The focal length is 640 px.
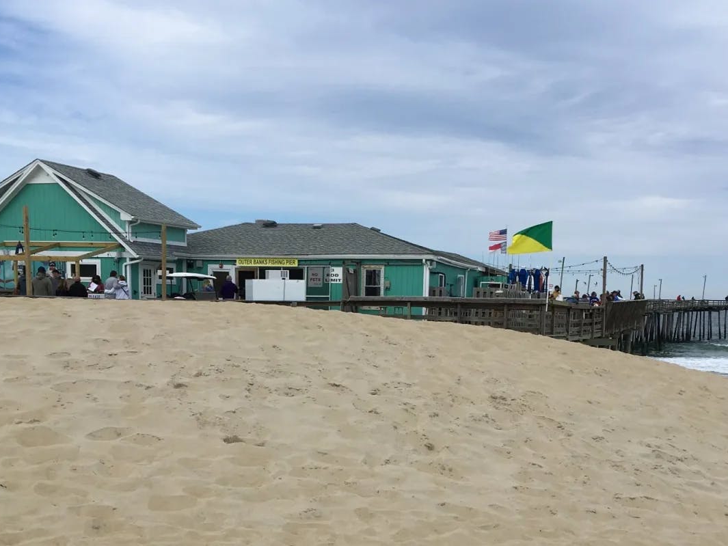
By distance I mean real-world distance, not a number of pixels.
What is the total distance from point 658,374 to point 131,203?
71.1ft

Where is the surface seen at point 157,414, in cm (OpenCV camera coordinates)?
(-197, 135, 610)

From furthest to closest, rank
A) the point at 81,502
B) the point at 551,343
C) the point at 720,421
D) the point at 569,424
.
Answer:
the point at 551,343, the point at 720,421, the point at 569,424, the point at 81,502

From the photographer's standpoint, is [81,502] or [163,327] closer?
[81,502]

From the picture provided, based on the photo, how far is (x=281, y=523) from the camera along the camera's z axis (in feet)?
15.2

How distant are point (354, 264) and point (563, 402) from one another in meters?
18.5

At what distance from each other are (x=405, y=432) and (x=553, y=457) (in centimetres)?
159

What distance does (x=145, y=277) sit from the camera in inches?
1006

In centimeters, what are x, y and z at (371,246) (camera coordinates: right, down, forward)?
(31, -112, 2708)

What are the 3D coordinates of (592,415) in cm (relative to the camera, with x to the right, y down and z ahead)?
(299, 186, 846)

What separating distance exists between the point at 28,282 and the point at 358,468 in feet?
39.7

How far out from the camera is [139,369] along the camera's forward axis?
7.17 meters

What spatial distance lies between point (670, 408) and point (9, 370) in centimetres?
876

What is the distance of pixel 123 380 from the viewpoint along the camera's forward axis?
6743 millimetres

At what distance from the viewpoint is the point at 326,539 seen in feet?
14.6

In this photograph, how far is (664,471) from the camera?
698cm

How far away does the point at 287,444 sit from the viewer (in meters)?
5.92

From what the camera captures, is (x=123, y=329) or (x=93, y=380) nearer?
(x=93, y=380)

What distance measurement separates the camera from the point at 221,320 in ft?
32.6

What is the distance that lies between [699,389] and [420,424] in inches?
263

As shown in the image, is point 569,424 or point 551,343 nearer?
point 569,424

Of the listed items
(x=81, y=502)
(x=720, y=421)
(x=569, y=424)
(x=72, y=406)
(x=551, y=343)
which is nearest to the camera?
(x=81, y=502)

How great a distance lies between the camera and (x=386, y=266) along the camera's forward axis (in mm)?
26482
